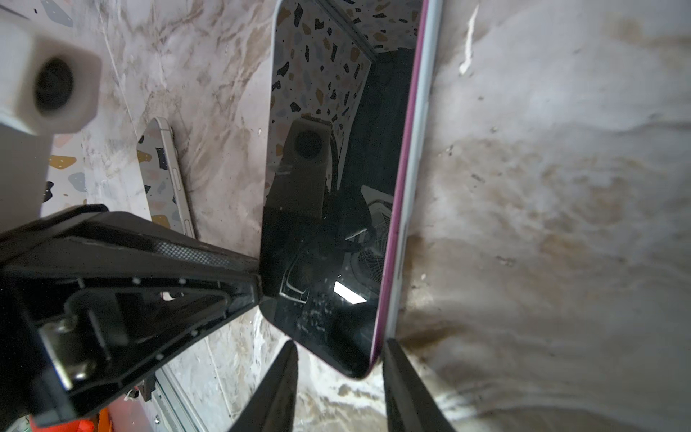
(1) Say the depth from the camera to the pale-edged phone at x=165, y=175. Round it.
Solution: 20 centimetres
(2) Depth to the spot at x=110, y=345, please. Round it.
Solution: 10 centimetres
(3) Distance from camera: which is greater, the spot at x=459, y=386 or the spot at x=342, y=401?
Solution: the spot at x=342, y=401
